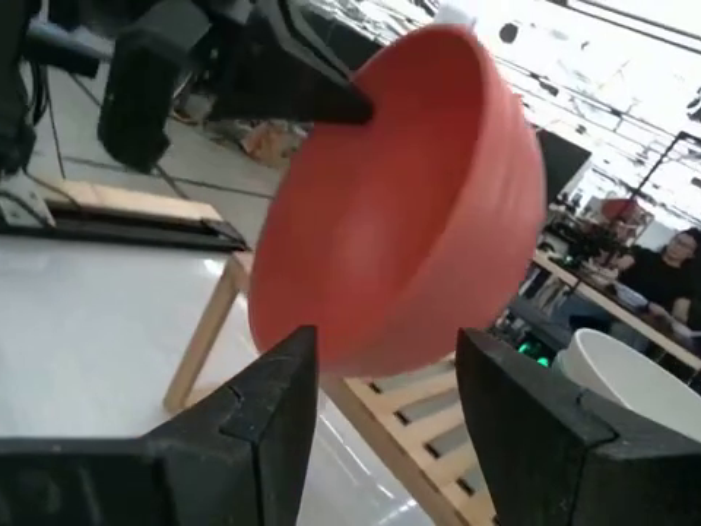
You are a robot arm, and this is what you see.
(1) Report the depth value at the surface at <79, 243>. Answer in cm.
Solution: roughly 58.9 centimetres
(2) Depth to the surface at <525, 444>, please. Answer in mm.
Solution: roughly 74 millimetres
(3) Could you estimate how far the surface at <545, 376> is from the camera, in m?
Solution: roughly 0.079 metres
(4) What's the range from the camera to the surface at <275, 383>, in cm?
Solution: roughly 7.6 centimetres
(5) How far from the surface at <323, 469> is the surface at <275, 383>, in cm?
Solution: roughly 45.2 centimetres
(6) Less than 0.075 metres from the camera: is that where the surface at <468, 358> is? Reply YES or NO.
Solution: NO
